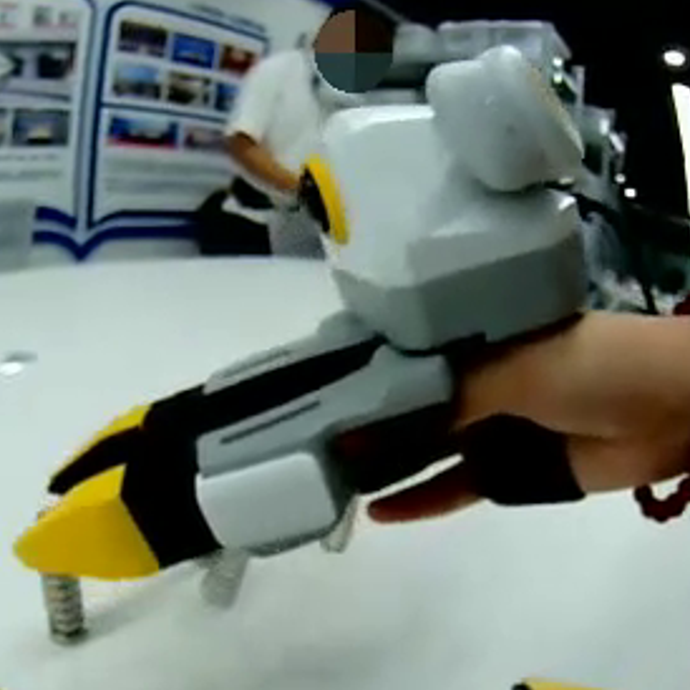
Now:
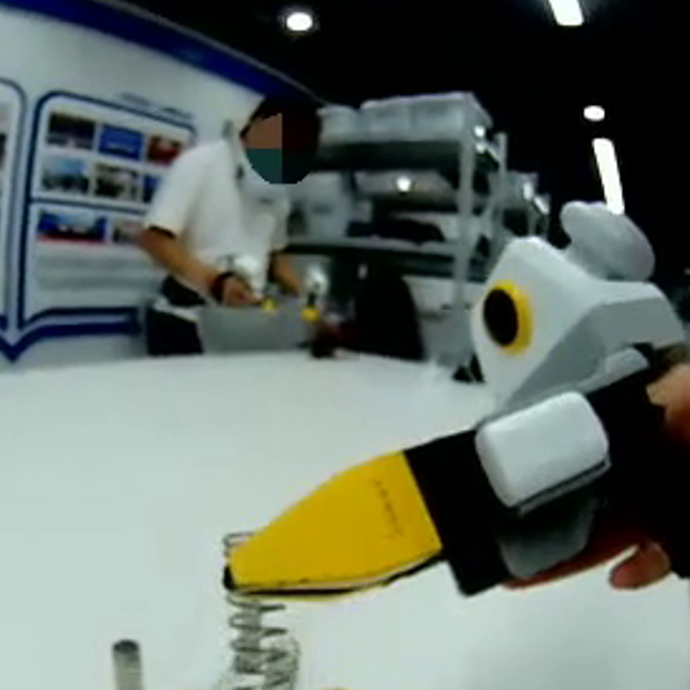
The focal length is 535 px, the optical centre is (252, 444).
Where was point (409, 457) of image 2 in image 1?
moved
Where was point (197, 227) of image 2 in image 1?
[274, 134]
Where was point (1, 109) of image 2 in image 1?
[71, 17]
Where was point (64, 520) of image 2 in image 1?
[138, 383]
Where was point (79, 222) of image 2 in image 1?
[151, 127]
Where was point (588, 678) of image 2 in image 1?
[618, 565]
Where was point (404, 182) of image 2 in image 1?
hidden
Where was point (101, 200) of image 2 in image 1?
[174, 106]
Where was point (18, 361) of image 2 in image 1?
[87, 259]
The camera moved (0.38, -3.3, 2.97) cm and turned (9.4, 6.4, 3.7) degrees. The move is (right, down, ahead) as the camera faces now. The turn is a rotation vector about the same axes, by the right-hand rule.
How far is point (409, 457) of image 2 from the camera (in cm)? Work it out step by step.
Same point in image 1: it moved, so can't triangulate
Estimated depth ≈ 12.2 cm
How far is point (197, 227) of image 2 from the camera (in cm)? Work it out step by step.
Same point in image 1: (274, 134)
Lens distortion: too large to triangulate
Estimated depth ≈ 153.2 cm
